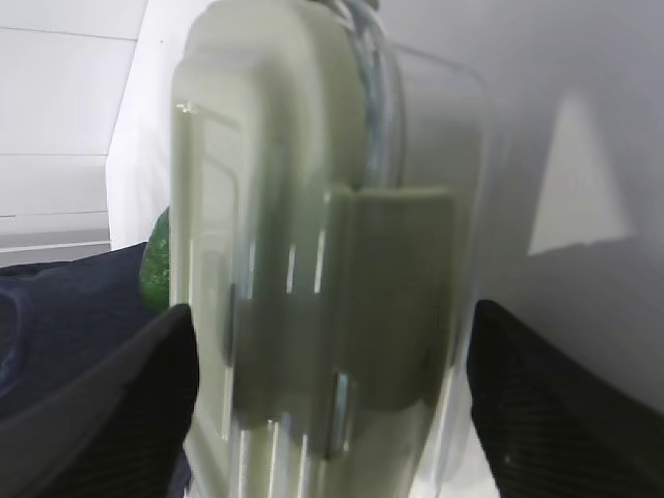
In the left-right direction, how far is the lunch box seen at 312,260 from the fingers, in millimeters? Best guess: 3 mm left.
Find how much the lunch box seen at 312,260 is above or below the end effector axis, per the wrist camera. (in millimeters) Around 31 mm up, I think.
